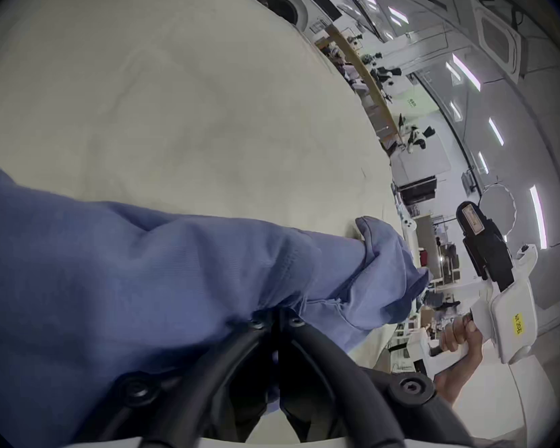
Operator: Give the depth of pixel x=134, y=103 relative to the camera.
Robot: approx. 6.9 centimetres
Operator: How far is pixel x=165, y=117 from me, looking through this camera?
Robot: approx. 8.3 centimetres
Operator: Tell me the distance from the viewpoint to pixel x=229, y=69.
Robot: approx. 13.3 centimetres
